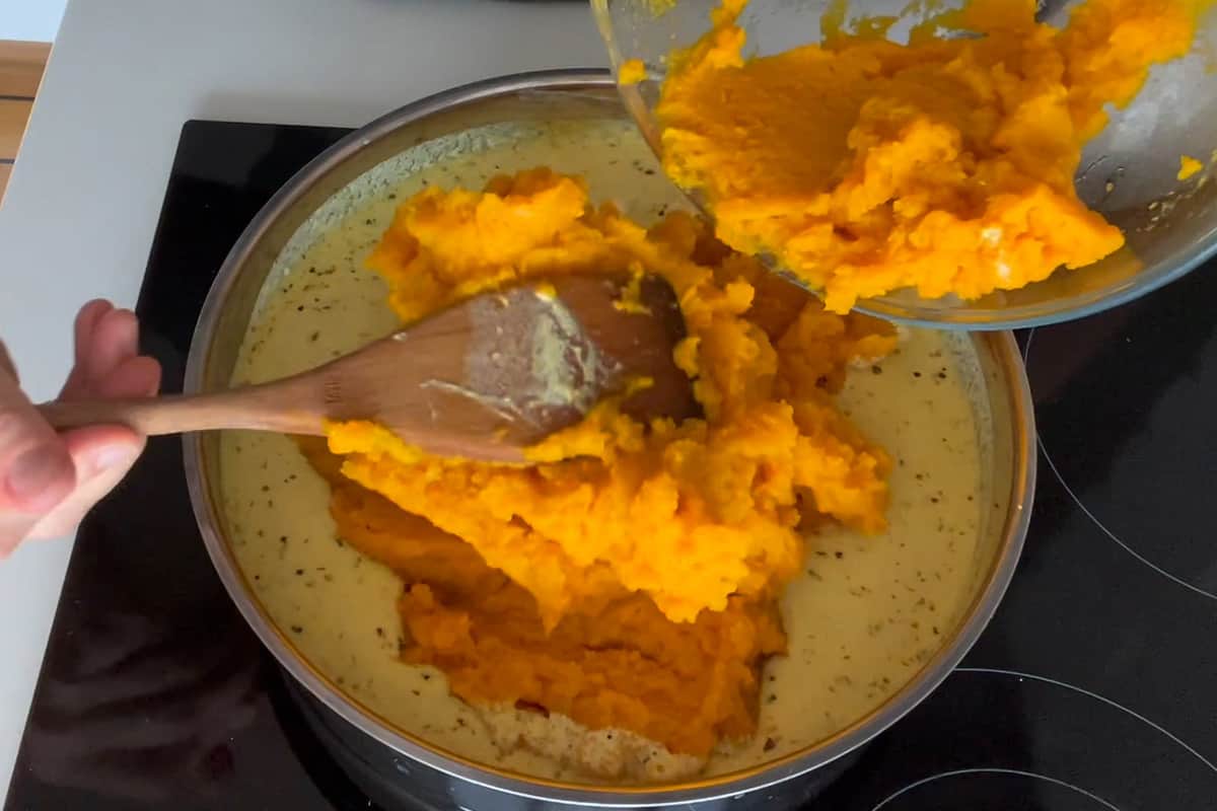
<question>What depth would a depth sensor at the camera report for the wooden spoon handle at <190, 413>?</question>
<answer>503 mm.</answer>
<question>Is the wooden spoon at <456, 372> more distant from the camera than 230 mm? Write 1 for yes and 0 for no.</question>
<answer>1</answer>
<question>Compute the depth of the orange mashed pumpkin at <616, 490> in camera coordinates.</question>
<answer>530 mm.</answer>
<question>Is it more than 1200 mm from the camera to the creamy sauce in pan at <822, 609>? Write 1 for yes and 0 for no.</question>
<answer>0</answer>
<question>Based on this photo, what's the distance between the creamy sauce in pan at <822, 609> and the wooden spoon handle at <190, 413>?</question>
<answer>217 mm.</answer>
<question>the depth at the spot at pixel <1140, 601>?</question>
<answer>604 mm.</answer>
